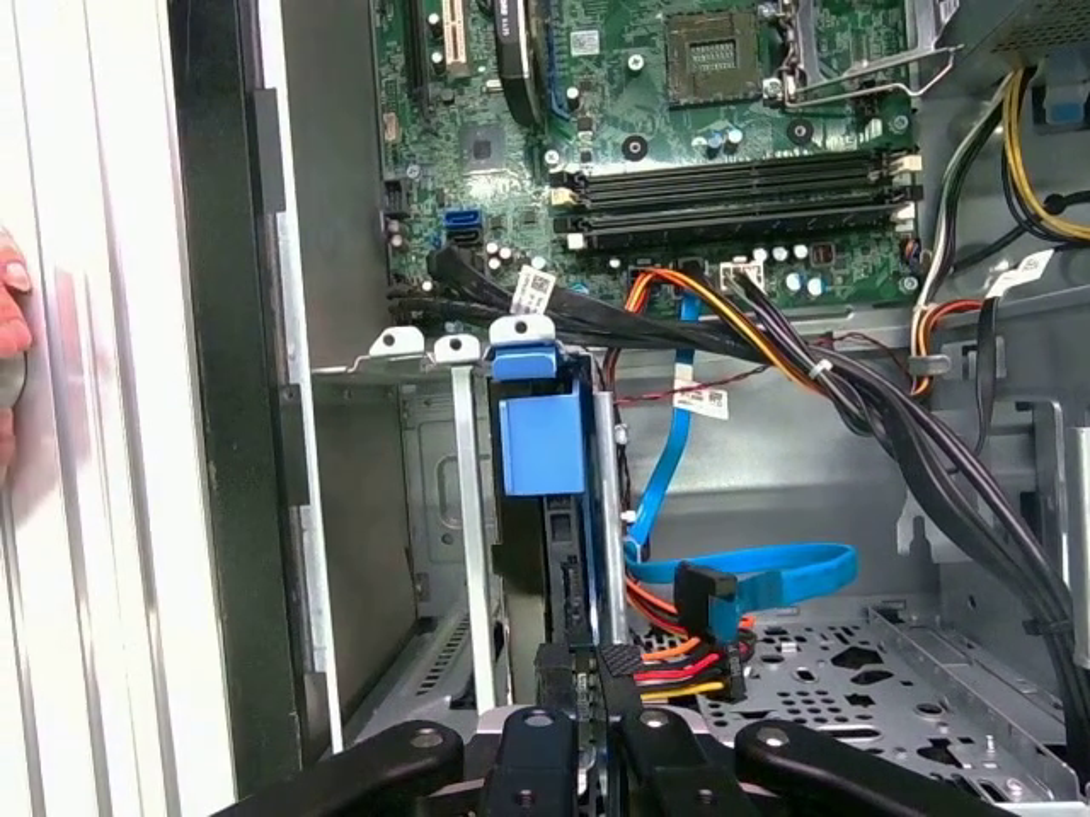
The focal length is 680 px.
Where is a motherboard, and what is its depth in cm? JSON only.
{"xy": [585, 140], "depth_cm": 31.5}
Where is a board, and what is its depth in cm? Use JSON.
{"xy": [464, 157], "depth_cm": 31.9}
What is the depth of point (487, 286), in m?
0.257
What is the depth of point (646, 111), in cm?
31.2
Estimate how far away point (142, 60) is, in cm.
35.3
